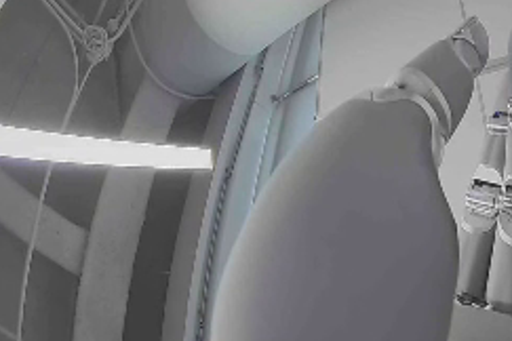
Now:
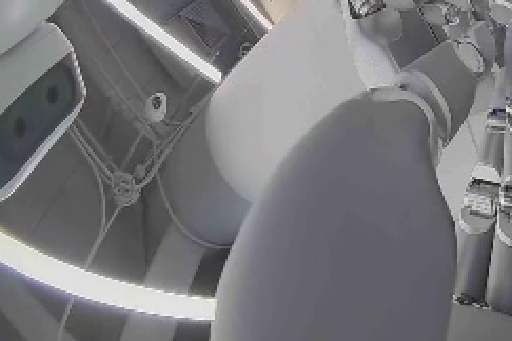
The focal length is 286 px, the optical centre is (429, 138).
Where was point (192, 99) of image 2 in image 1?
out of view
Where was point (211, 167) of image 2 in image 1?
[186, 13]
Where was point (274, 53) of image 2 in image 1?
out of view
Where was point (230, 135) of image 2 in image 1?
out of view
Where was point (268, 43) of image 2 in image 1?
out of view
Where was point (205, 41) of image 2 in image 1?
out of view
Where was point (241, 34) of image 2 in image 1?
out of view
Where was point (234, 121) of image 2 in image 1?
out of view
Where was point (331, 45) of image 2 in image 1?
out of view
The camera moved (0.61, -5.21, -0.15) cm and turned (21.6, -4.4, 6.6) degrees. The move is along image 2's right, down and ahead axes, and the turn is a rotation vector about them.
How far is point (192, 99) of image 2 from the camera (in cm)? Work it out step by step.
Same point in image 1: out of view, so can't triangulate
Estimated depth ~ 192.9 cm
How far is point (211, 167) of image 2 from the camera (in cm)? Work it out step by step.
Same point in image 1: (186, 13)
Lens distortion: too large to triangulate
Estimated depth ~ 159.3 cm
